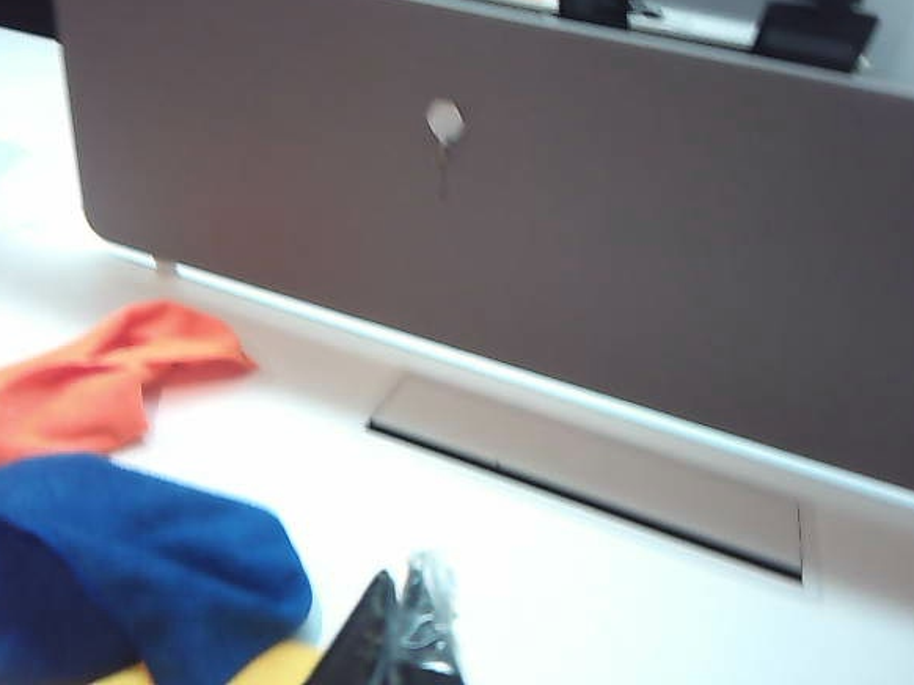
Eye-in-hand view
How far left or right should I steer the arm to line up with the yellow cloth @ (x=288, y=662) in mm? Estimate: 98 mm to the left.
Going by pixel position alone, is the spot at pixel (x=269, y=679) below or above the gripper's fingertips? The spot at pixel (x=269, y=679) appears below the gripper's fingertips in the picture.
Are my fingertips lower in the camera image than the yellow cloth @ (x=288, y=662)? No.
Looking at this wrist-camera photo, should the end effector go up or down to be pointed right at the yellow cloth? Down.
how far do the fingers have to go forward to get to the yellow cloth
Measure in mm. About 179 mm.
